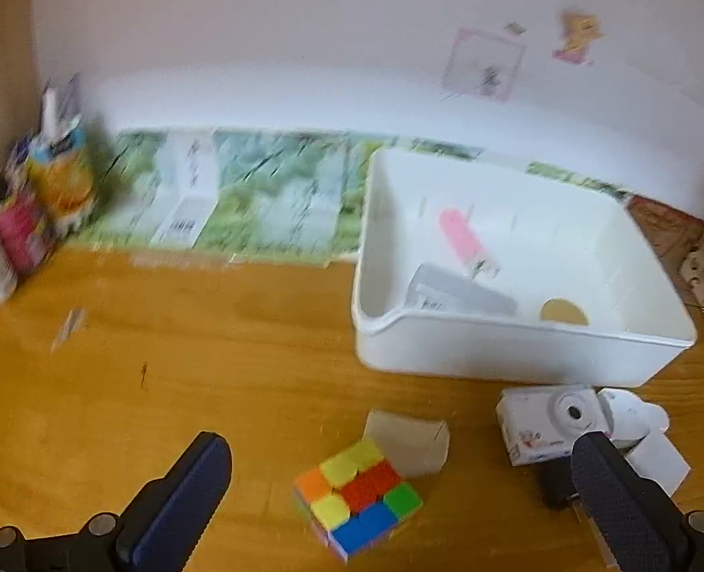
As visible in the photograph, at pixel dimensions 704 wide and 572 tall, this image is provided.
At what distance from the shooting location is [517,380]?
325 millimetres

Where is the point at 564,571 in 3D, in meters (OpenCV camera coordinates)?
(0.147, 0.203, 0.209)

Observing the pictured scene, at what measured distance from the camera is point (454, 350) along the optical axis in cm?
29.9

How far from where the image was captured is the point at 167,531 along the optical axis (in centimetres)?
6.9

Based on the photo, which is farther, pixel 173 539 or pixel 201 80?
pixel 201 80

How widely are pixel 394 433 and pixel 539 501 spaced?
0.413 ft

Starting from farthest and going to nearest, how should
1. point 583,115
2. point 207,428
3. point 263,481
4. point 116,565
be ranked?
1. point 583,115
2. point 207,428
3. point 263,481
4. point 116,565

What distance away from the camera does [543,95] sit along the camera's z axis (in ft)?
1.226

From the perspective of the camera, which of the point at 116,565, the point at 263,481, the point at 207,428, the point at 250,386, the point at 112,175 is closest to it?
the point at 116,565

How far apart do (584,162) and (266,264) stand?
0.385 meters

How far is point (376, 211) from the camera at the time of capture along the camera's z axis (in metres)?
0.461

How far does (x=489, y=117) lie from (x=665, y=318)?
28.2cm

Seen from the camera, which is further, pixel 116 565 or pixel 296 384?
pixel 296 384

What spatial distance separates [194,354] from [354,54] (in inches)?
12.75

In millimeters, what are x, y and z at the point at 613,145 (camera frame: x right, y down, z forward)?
(305, -176, 397)

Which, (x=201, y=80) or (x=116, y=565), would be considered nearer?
(x=116, y=565)

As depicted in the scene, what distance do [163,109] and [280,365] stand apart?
330 mm

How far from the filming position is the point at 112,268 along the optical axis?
39.9cm

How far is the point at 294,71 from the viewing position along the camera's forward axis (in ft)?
1.266

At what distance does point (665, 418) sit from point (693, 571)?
35.3 centimetres

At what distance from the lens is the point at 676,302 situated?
0.999 feet

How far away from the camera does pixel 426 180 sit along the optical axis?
0.457 m

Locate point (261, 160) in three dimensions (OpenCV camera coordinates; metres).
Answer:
(-0.108, -0.148, 0.461)
